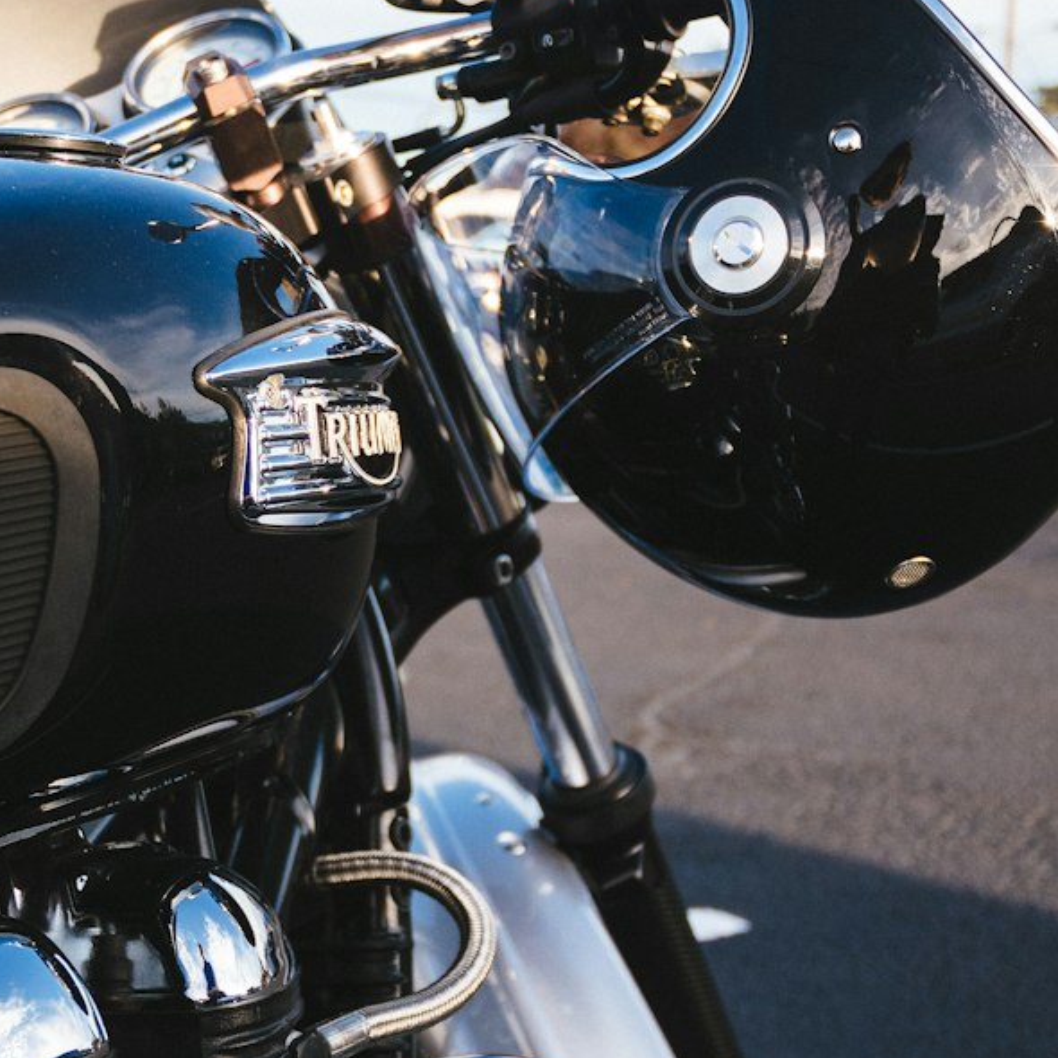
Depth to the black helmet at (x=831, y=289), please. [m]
approx. 1.074 metres
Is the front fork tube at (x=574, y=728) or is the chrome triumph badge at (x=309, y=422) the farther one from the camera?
the front fork tube
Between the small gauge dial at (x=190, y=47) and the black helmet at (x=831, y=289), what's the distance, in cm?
approx. 41.4 centimetres
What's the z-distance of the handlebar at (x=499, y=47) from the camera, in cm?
approx. 117.5 centimetres
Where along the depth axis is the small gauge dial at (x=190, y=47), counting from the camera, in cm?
approx. 134.9 centimetres
